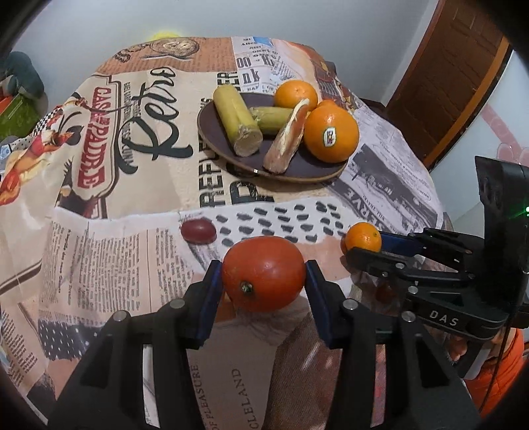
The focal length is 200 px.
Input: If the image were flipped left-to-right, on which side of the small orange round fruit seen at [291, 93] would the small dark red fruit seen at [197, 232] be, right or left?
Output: right
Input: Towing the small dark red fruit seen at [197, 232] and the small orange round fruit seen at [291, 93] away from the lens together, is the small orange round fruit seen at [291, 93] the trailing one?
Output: no
